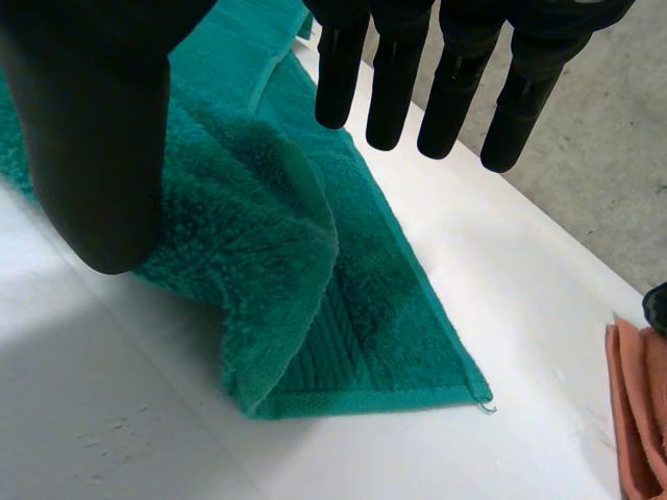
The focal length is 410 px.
Q: Estimate the distance between the camera and the spot at (651,258). I need it in cm.
A: The distance between the camera and the spot at (651,258) comes out to 50.3 centimeters.
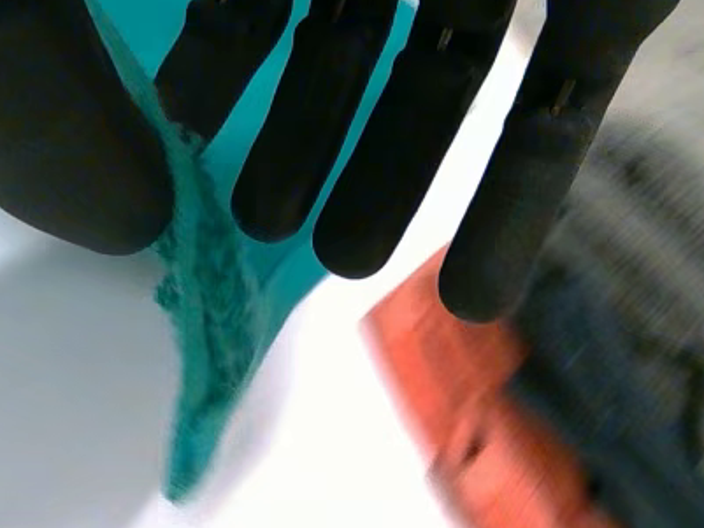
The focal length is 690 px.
Q: Estimate the distance between the camera and the spot at (262,393). I need it in cm.
A: The distance between the camera and the spot at (262,393) comes out to 27.0 centimeters.
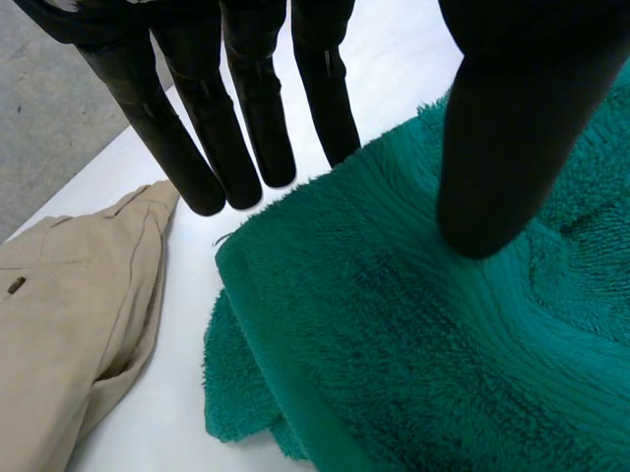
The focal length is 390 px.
Q: Estimate the distance between the camera and the spot at (69,300). I need it in cm.
A: The distance between the camera and the spot at (69,300) comes out to 26.5 centimeters.
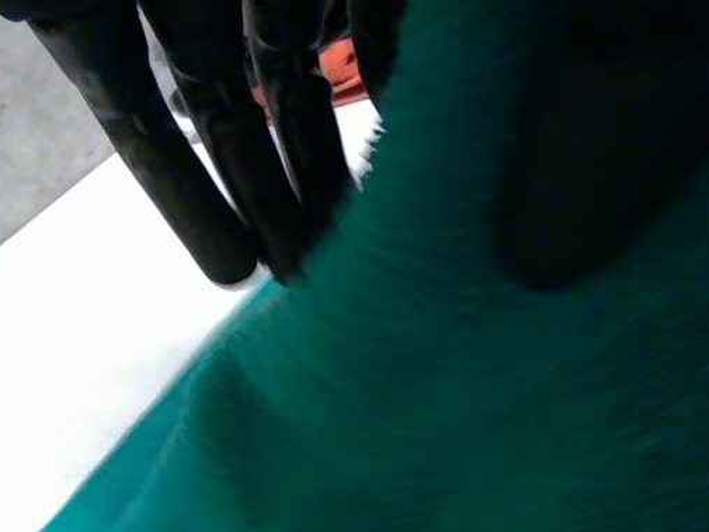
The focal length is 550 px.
Q: Estimate the distance between the camera and the spot at (13,193). I need it in cm.
A: The distance between the camera and the spot at (13,193) comes out to 62.5 centimeters.
